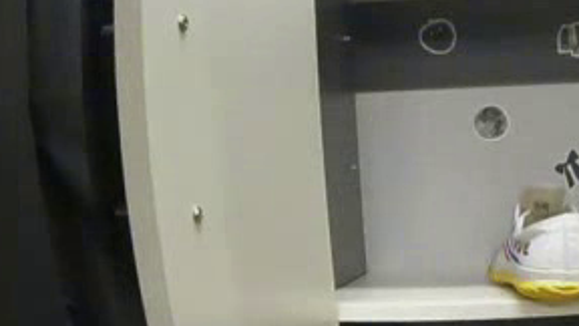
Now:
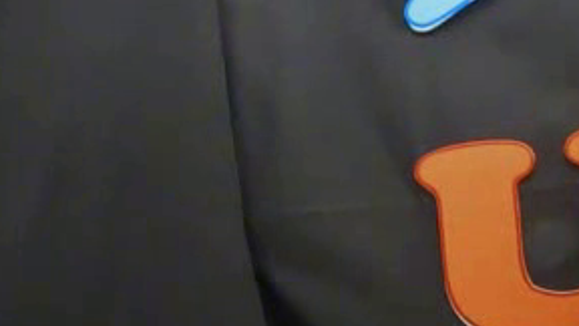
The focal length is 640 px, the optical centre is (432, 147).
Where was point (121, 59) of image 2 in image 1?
out of view
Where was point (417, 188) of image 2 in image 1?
hidden
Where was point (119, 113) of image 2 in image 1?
out of view
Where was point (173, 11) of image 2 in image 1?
out of view
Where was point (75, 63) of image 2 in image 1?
out of view
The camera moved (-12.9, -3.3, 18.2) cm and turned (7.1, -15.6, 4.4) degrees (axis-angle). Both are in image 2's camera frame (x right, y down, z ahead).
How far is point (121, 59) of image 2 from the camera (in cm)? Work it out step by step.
Same point in image 1: out of view, so can't triangulate
Depth ≈ 72.7 cm
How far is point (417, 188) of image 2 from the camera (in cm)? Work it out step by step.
Same point in image 1: hidden, so can't triangulate
Depth ≈ 91.3 cm
